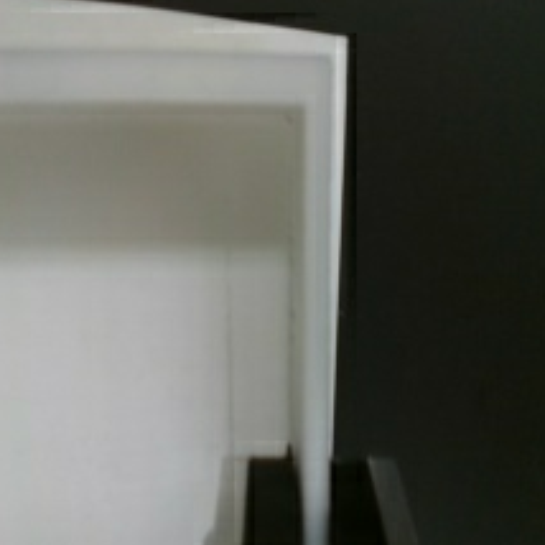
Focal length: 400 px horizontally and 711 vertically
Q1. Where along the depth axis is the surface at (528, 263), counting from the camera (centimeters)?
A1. Roughly 19.0 centimeters from the viewpoint.

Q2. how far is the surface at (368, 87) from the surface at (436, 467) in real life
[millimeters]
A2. That's roughly 107 millimeters.

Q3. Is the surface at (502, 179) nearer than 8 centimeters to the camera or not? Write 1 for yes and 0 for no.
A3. 0

